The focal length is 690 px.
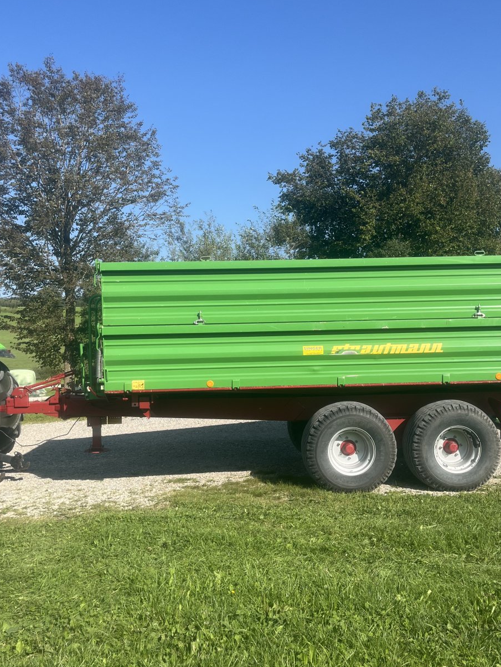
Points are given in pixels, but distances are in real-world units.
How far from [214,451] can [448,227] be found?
1216 centimetres

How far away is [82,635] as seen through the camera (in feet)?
12.5

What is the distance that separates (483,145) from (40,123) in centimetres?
1741

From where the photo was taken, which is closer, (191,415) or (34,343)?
(191,415)

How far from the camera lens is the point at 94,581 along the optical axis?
4633 millimetres

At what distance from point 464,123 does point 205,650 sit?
25.6m

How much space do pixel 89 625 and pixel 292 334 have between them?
14.2 feet

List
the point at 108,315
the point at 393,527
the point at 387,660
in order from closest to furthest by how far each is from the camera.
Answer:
the point at 387,660, the point at 393,527, the point at 108,315

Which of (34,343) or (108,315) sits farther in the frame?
(34,343)

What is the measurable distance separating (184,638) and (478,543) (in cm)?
259

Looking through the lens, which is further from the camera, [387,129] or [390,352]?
[387,129]

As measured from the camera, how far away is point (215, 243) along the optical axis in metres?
29.1

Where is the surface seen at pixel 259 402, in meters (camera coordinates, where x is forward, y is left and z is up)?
(8.04, -0.10, -0.80)

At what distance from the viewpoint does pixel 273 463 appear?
9.24 m

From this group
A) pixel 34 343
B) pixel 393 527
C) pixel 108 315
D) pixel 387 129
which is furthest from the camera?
pixel 387 129

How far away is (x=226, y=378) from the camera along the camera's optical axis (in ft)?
25.1

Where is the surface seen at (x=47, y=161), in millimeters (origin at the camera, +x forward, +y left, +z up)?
(15871, 4560, 3875)

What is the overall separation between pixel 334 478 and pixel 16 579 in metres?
3.85

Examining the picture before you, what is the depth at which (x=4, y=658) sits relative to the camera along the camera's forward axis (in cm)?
357

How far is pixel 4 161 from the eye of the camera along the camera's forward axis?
15824 mm

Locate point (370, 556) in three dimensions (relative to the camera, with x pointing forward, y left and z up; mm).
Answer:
(5029, -878, -1636)

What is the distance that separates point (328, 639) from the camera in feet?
11.8

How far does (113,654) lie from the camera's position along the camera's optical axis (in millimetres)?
3526
